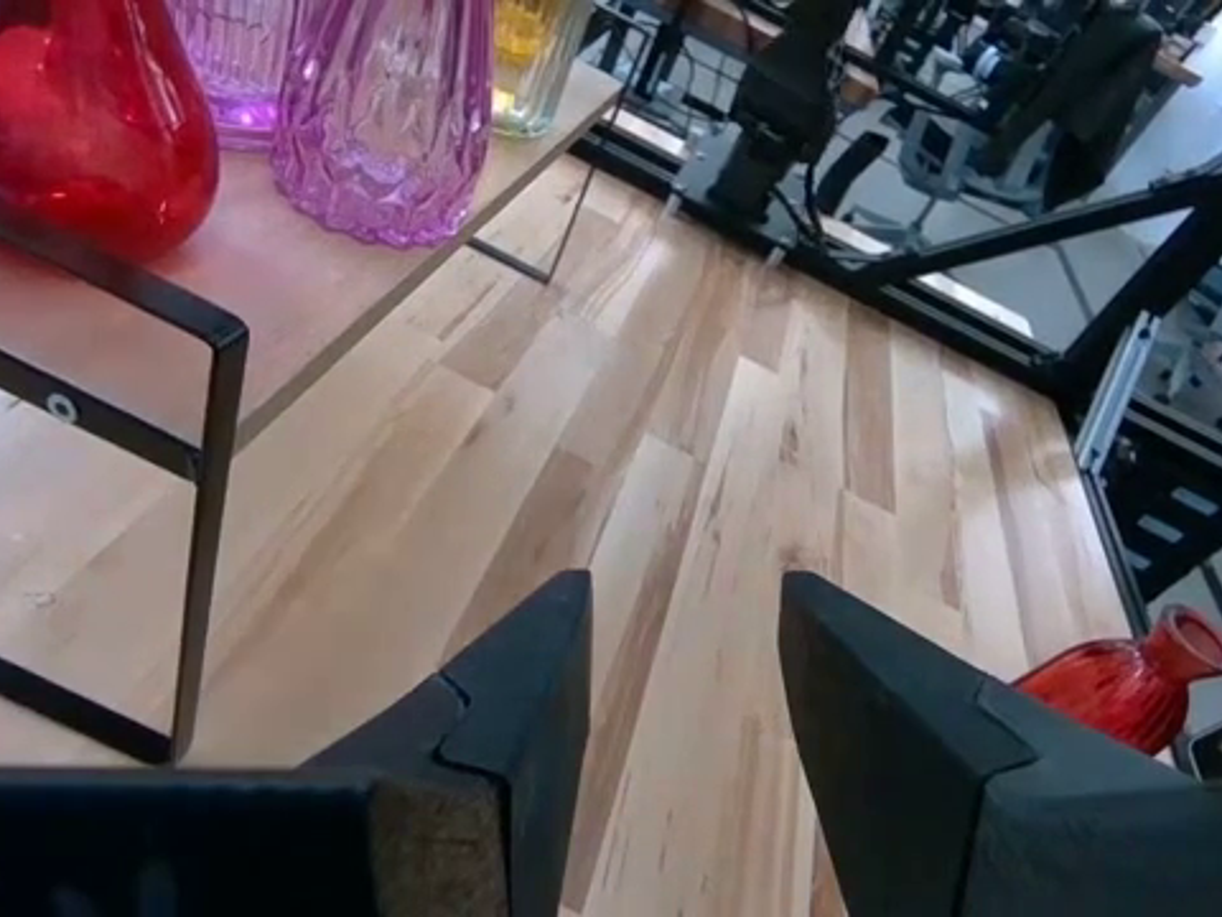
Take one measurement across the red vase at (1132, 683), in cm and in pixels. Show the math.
Actual span ≈ 5.6 cm
Endpoints: (1108, 641), (1168, 744)
Span in pixels = √((1168 − 1108)² + (744 − 641)²) = 119 px
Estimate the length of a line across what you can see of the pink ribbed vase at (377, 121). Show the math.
Actual span ≈ 6.6 cm
Endpoints: (281, 119), (490, 124)
Span in pixels = √((490 − 281)² + (124 − 119)²) = 209 px
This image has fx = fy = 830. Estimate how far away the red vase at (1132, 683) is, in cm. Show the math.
Distance from the camera = focal length × actual span / span in pixels = 830 × 5.6 / 119 = 39.1 cm
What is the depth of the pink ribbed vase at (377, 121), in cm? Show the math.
Distance from the camera = focal length × actual span / span in pixels = 830 × 6.6 / 209 = 26.2 cm
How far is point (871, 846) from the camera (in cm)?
7.8
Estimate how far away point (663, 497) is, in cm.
47.0
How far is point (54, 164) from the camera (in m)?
0.199
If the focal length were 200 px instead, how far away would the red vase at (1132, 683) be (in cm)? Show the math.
Distance from the camera = focal length × actual span / span in pixels = 200 × 5.6 / 119 = 9.4 cm
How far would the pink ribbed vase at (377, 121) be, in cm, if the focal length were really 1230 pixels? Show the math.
Distance from the camera = focal length × actual span / span in pixels = 1230 × 6.6 / 209 = 38.8 cm
